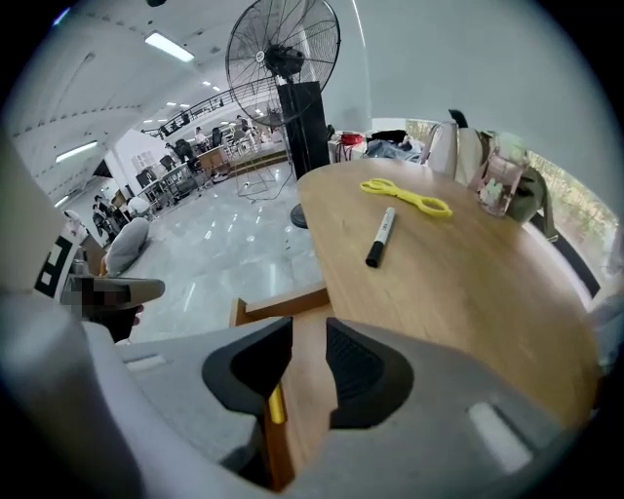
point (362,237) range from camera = 231mm
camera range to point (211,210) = 1732mm
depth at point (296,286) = 706mm
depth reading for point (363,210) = 287mm
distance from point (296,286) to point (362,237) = 540mm
